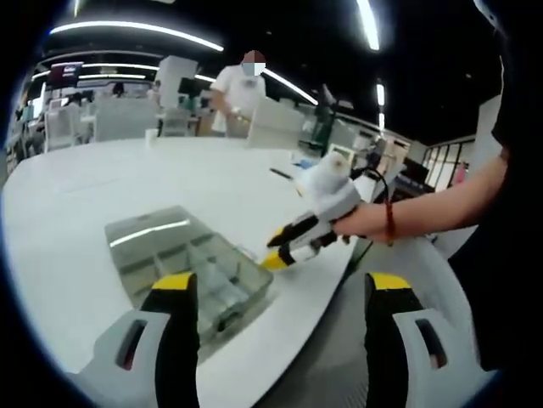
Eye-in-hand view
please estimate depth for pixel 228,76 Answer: Roughly 1.26 metres.
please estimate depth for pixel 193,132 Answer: Roughly 3.96 metres.
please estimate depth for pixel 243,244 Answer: Roughly 0.32 metres.
